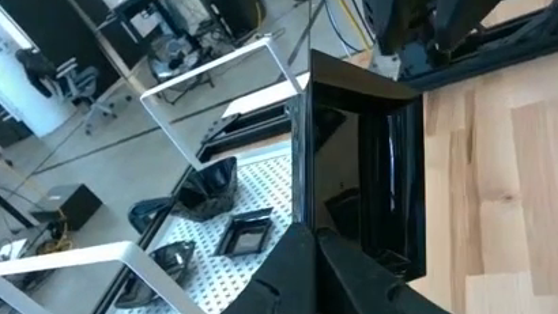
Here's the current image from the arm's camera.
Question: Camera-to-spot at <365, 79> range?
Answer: 13.5 cm

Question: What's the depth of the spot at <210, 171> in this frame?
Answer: 60.4 cm

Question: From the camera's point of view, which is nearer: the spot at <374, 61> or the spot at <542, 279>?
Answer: The spot at <542, 279>

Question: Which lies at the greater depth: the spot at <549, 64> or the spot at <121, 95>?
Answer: The spot at <121, 95>

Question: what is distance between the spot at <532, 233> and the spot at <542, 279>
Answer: 4.1 cm

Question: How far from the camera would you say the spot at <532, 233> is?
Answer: 32.2 cm

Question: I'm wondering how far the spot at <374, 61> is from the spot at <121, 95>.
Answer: 471.0 cm

